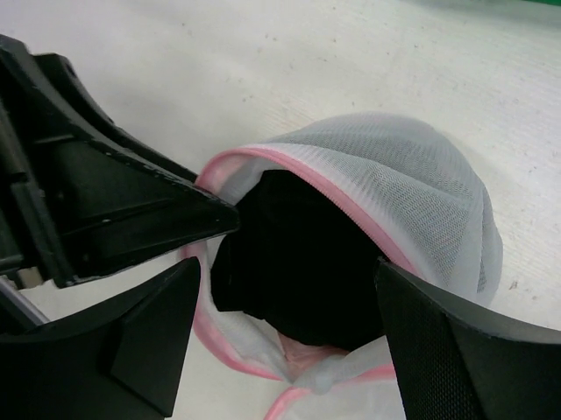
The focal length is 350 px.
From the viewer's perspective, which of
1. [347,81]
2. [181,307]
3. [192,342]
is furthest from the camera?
[192,342]

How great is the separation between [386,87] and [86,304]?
1.113 feet

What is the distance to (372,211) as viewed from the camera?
14.1 centimetres

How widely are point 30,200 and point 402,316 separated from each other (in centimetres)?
14.5

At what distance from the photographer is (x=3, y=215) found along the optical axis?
13.1 cm

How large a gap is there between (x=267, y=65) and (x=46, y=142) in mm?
204

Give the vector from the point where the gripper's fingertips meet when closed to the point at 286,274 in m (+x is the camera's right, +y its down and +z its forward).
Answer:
(0.001, 0.017, 0.053)

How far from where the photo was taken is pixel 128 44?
1.104 ft

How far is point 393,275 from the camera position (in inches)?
4.83

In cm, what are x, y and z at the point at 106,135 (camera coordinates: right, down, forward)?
(-9.2, -4.1, 17.5)

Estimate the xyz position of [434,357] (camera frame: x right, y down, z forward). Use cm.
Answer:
(3.8, 3.6, 8.7)

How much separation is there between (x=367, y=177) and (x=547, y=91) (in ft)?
0.608

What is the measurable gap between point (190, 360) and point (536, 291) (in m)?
0.276

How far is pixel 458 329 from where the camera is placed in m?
0.075

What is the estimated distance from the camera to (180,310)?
122 mm

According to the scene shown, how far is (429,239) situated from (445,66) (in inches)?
6.70

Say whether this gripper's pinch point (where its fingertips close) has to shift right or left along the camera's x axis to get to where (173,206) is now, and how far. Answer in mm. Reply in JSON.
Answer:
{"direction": "left", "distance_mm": 53}

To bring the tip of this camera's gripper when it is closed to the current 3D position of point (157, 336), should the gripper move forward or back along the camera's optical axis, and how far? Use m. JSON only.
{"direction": "back", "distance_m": 0.048}

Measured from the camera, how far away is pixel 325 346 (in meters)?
0.215

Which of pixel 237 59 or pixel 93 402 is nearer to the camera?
pixel 93 402

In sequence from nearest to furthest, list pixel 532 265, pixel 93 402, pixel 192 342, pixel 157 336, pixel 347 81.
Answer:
pixel 93 402 → pixel 157 336 → pixel 532 265 → pixel 347 81 → pixel 192 342

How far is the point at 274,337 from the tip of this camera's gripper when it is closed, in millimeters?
96

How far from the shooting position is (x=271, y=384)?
0.282 metres

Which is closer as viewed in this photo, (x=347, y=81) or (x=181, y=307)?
(x=181, y=307)

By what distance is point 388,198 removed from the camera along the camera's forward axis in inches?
5.90

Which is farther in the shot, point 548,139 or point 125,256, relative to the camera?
point 548,139

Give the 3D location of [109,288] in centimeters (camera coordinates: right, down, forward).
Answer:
(-17.1, 7.0, 32.9)
